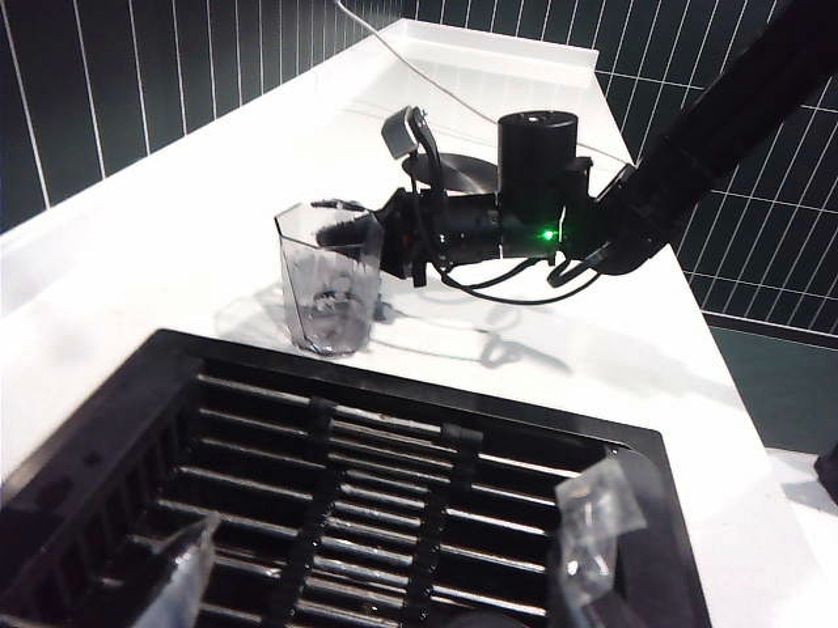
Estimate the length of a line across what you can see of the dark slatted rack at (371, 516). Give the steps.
Physical size ≈ 33.7 cm
Opposite edges: (21, 490), (552, 496)
Size in the image = sqrt((552 - 21)^2 + (496 - 490)^2) = 531 px
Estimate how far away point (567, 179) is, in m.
0.464
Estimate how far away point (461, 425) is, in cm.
43.9
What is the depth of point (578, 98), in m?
1.420
